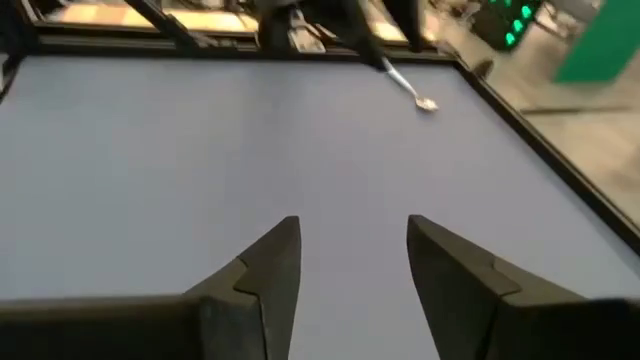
For this image, determine the depth of the spot at (479, 239). (in centimetres)
Answer:
The spot at (479, 239) sits about 36.1 cm away.
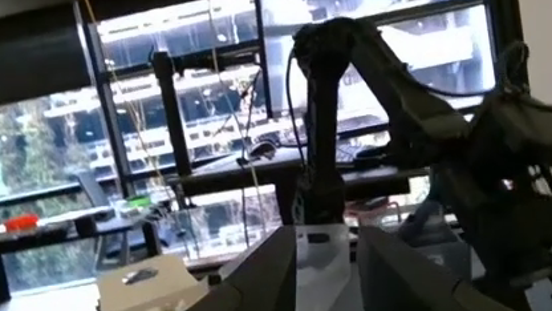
For this image, determine the depth of the spot at (401, 121). (in centimetres)
Answer:
The spot at (401, 121) sits about 47.4 cm away.
